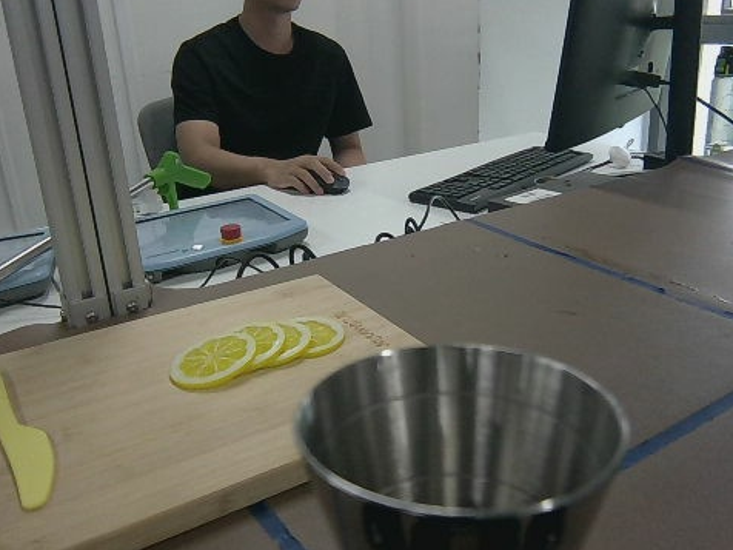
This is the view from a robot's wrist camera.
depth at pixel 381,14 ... 262.0 centimeters
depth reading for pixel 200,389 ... 46.3 centimeters
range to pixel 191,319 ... 56.2 centimeters
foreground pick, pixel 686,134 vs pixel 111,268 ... pixel 111,268
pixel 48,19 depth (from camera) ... 51.3 centimeters
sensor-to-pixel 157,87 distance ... 246.5 centimeters
